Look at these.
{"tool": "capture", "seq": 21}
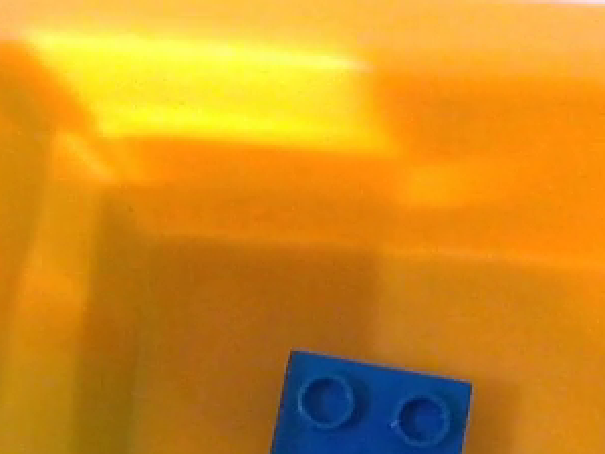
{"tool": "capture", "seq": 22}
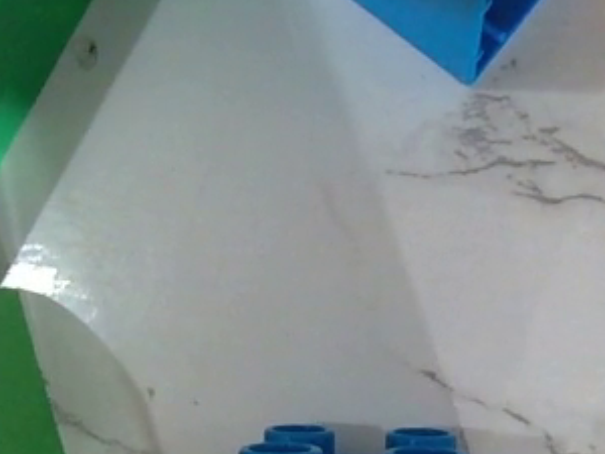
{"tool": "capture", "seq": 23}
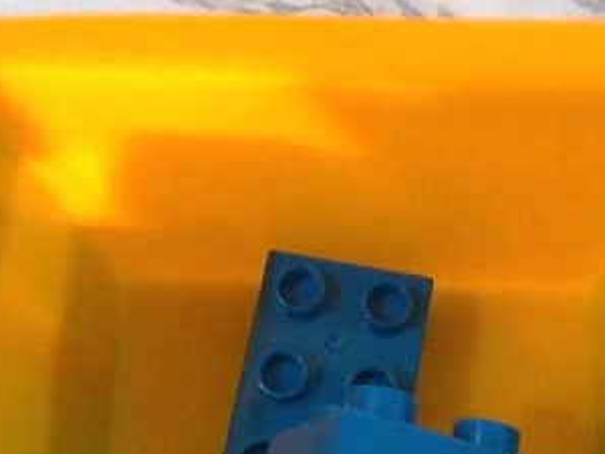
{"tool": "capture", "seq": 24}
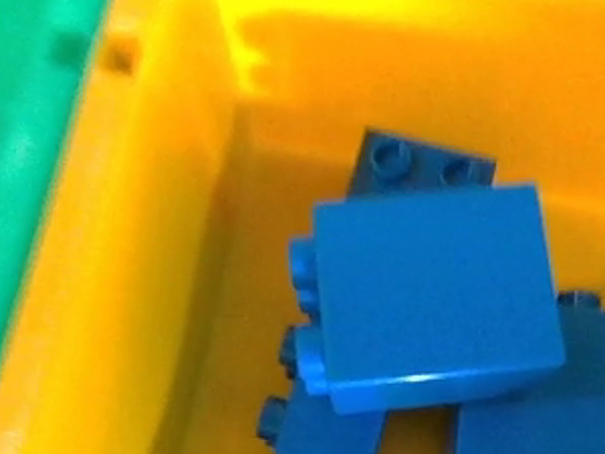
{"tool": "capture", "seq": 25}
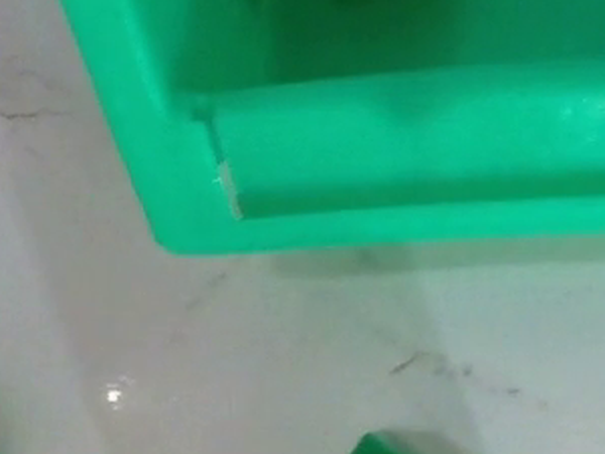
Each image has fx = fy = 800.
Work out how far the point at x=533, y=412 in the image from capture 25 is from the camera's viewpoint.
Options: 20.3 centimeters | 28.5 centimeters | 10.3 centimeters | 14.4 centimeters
14.4 centimeters
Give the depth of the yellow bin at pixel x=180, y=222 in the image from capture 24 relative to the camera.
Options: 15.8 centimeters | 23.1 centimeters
15.8 centimeters
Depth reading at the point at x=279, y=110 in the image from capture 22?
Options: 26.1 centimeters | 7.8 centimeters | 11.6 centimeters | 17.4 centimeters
11.6 centimeters
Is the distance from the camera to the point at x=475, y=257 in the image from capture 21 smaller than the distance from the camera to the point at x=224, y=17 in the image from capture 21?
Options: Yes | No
No
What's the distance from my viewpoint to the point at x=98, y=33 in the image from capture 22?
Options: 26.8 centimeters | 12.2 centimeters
12.2 centimeters
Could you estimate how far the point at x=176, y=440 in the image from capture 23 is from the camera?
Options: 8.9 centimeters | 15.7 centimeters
15.7 centimeters
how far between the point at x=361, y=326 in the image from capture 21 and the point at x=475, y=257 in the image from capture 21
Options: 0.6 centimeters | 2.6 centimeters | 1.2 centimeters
2.6 centimeters
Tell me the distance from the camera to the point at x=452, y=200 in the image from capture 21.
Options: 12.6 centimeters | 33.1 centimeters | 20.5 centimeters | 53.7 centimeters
12.6 centimeters
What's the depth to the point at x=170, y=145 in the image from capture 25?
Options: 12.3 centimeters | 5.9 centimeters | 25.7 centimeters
12.3 centimeters
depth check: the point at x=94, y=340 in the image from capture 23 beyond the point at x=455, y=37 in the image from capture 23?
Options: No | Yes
Yes
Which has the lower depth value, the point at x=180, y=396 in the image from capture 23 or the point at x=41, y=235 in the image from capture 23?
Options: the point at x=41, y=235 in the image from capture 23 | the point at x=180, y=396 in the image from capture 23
the point at x=41, y=235 in the image from capture 23
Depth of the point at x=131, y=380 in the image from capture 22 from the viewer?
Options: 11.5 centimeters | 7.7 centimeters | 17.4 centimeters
11.5 centimeters
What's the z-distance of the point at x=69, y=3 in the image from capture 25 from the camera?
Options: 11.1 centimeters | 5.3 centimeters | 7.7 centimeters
11.1 centimeters
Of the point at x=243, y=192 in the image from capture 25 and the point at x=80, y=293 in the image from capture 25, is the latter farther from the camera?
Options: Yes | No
Yes
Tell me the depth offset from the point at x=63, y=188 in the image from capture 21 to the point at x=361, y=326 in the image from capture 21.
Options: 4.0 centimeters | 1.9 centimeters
4.0 centimeters
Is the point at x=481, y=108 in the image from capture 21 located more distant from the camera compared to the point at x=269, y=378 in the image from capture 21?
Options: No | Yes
No
